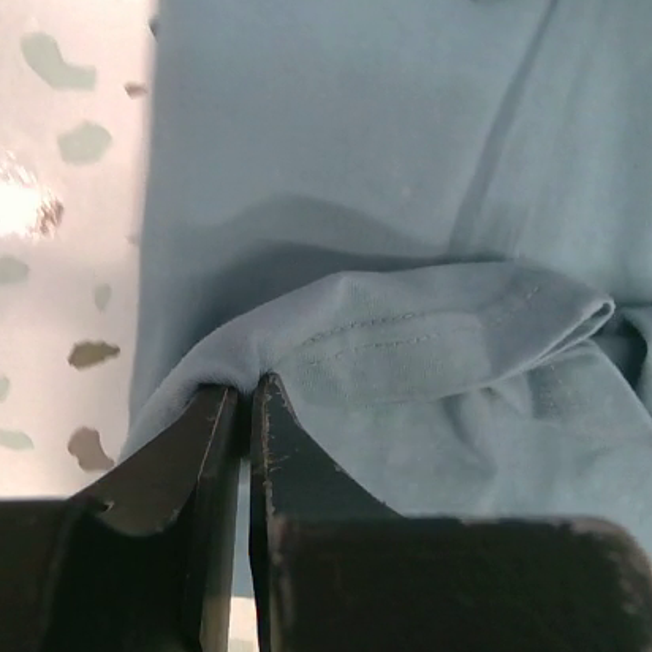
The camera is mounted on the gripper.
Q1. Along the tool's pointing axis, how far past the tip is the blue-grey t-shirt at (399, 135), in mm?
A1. 69

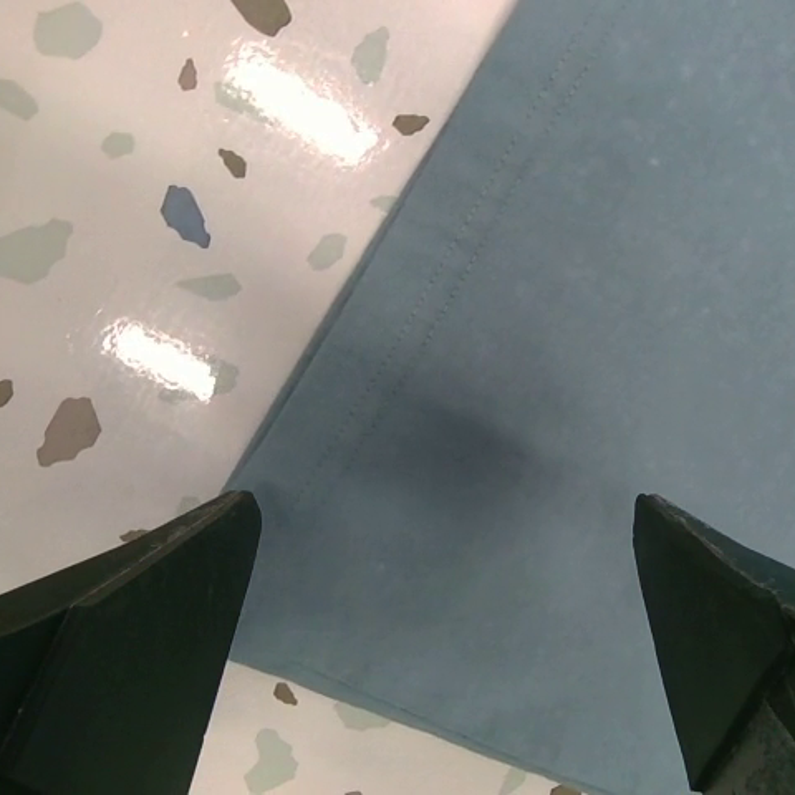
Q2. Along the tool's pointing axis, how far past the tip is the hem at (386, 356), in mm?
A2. 44

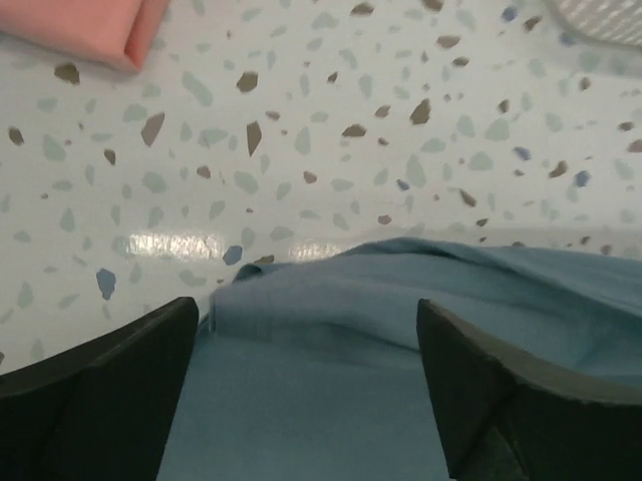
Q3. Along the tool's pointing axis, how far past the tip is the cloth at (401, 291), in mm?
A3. 73

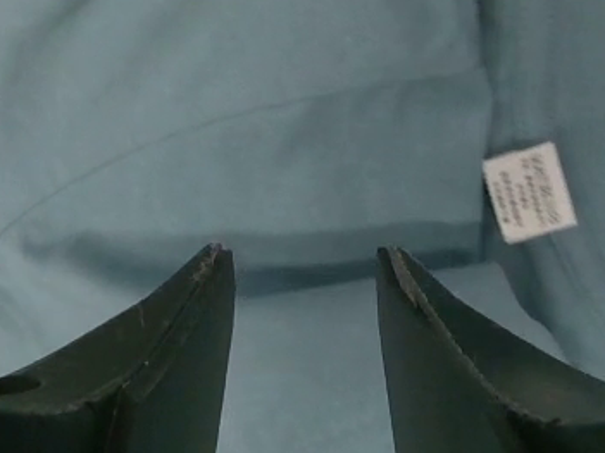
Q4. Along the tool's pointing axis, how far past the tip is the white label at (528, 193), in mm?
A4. 39

